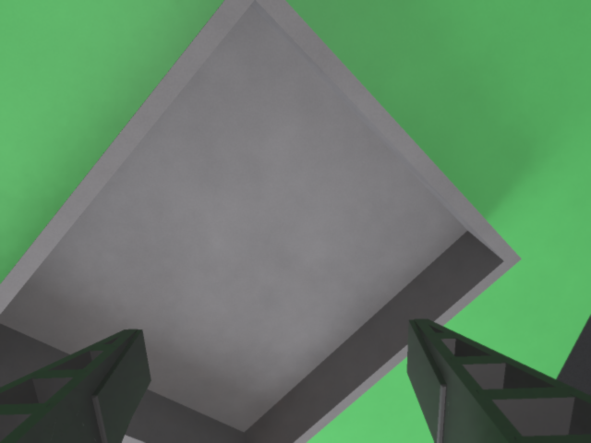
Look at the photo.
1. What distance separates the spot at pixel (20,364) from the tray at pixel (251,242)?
13.7cm
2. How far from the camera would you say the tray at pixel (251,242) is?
23.3cm
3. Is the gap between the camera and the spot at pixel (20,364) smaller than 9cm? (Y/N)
N
